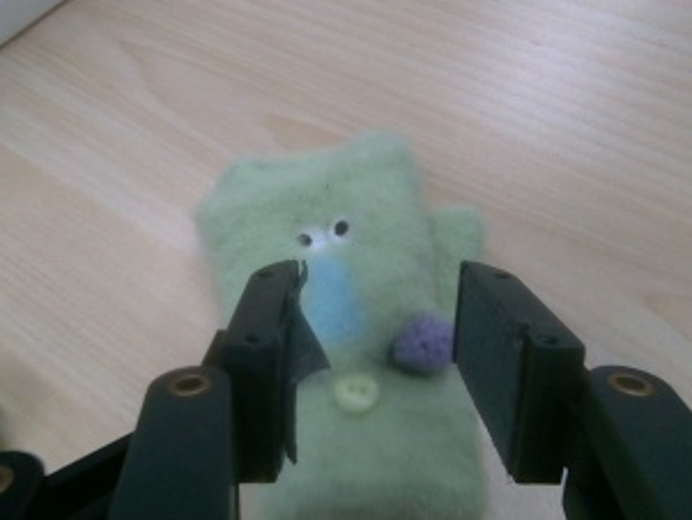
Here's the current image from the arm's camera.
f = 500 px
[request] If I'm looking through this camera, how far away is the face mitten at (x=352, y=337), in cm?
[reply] ~13.1 centimeters.
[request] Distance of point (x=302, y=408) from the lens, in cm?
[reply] ~12.5 centimeters.
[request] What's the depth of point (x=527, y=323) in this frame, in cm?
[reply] ~7.7 centimeters.
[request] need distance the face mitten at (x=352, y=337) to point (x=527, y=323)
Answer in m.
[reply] ~0.061 meters.
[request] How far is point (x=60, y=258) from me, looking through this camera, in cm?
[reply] ~17.2 centimeters.
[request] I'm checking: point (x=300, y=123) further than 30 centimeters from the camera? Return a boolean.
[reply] False
